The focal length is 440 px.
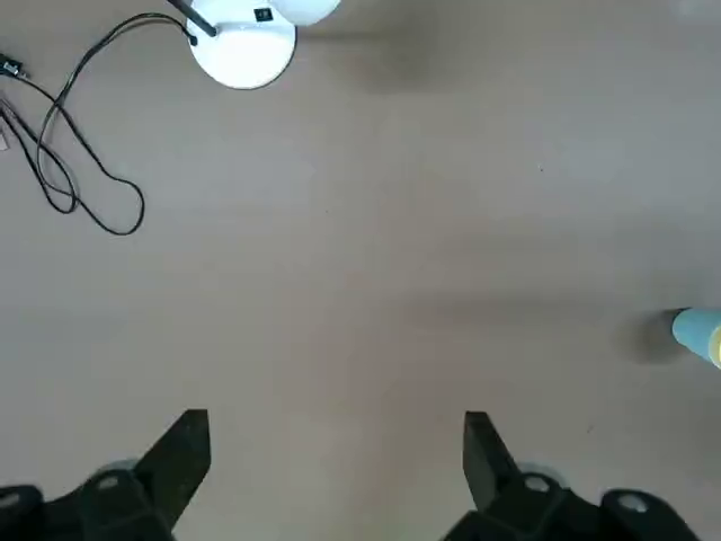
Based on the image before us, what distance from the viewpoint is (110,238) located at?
613mm

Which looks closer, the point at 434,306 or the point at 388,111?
the point at 388,111

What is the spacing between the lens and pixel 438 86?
579 mm

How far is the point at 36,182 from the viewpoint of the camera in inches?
23.61

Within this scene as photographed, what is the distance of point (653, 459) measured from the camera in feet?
2.19

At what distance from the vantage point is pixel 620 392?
651mm

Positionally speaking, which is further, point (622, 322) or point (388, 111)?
point (622, 322)

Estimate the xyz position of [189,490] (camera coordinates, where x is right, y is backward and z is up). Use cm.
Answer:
(-4.9, -12.4, -6.1)

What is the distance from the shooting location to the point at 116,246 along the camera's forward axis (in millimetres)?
615

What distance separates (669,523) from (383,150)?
555mm

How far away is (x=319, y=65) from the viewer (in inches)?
22.63

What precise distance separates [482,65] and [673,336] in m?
0.48

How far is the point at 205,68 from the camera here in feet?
1.86

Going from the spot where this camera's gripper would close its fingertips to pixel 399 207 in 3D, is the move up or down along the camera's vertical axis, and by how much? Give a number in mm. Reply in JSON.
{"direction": "up", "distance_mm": 146}

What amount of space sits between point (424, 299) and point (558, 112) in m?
0.31

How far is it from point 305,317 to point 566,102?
46.2 cm

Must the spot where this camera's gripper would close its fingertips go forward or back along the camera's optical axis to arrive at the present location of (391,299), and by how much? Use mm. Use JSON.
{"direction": "forward", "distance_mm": 472}

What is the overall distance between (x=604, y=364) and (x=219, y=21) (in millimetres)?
711

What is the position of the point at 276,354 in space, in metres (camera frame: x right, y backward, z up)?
(-0.126, -0.642, -0.114)

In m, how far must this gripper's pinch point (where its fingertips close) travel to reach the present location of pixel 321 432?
0.54

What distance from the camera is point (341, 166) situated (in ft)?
1.96

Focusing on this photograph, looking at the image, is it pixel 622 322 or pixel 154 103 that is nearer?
pixel 154 103

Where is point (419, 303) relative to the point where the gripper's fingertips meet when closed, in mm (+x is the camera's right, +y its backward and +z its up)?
(90, -472, 12)

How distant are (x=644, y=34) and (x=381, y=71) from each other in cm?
34.7

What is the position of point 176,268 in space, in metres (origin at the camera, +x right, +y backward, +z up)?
(-0.265, -0.620, 0.011)
